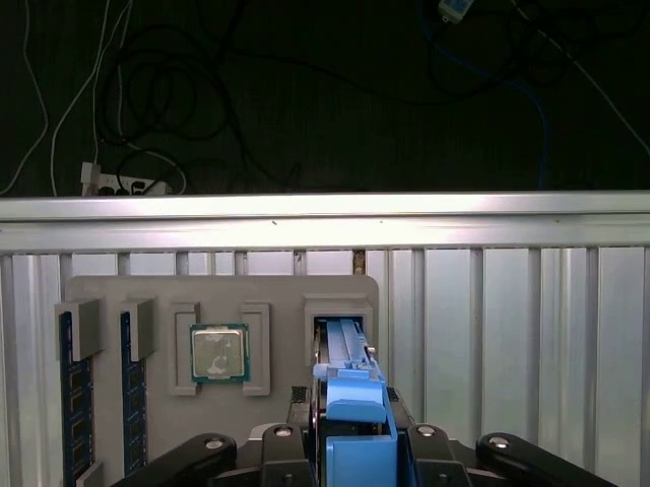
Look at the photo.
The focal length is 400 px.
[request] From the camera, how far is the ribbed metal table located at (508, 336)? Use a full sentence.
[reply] The range from the camera to the ribbed metal table located at (508, 336) is 27.4 centimetres.
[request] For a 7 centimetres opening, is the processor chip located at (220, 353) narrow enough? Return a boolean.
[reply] true
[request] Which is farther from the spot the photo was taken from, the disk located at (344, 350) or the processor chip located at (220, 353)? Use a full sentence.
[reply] As for the disk located at (344, 350) and the processor chip located at (220, 353), the farther away is the processor chip.
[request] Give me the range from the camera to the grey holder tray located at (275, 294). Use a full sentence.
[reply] The depth of the grey holder tray located at (275, 294) is 26.3 centimetres.
